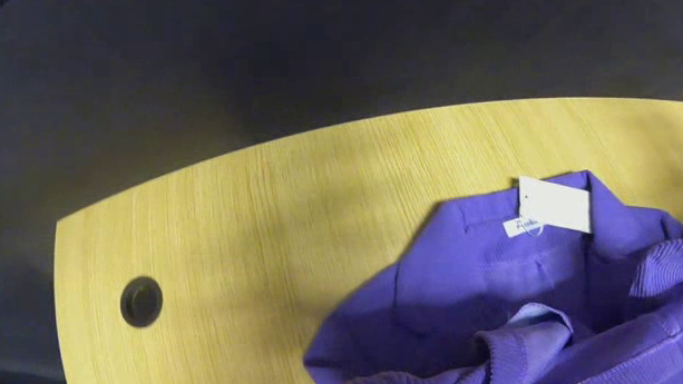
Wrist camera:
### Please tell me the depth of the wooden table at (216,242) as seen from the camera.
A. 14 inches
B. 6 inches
A

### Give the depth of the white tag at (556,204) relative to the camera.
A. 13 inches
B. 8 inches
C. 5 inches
A

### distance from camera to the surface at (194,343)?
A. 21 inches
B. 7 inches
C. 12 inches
C

